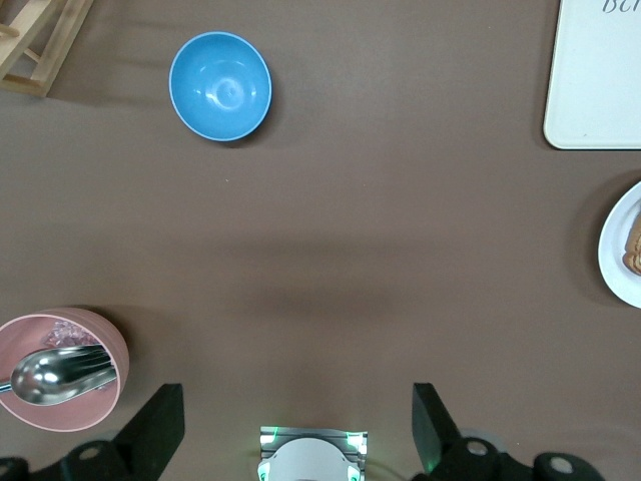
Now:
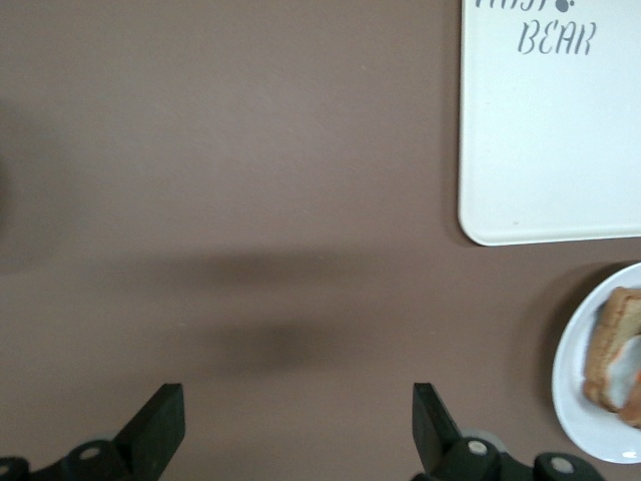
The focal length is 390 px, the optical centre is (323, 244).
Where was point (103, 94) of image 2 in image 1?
[336, 46]
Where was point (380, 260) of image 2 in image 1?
[486, 154]
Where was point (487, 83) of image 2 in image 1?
[575, 35]
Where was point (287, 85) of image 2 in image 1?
[440, 40]
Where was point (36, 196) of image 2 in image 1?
[296, 104]
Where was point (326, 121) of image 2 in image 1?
[461, 63]
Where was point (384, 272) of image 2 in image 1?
[488, 162]
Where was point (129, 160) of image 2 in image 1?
[346, 85]
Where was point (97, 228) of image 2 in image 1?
[325, 124]
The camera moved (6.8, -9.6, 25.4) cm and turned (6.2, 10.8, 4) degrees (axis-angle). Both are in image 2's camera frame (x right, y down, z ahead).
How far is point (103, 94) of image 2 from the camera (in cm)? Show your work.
In image 1: (336, 46)
Lens distortion: small
Corrected for the turn = (336, 46) rotated by (-6.2, -10.8, -4) degrees = (251, 96)
Shift in x = 251 - 103 = 148 px
Pixels from centre = 251 - 323 = -72 px
Depth = (focal length * move right - pixels from centre * move ahead) / shift = (390 * 6.8 - (-72) * 25.4) / 148 = (2652 - (-1828.8)) / 148 = 4480.8 / 148 = 30.3 cm
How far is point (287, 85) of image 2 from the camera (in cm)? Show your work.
In image 1: (440, 40)
Lens distortion: small
Corrected for the turn = (440, 40) rotated by (-6.2, -10.8, -4) degrees = (348, 92)
Shift in x = 348 - 287 = 61 px
Pixels from centre = 348 - 323 = 25 px
Depth = (focal length * move right - pixels from centre * move ahead) / shift = (390 * 6.8 - 25 * 25.4) / 61 = (2652 - 635) / 61 = 2017 / 61 = 33.1 cm
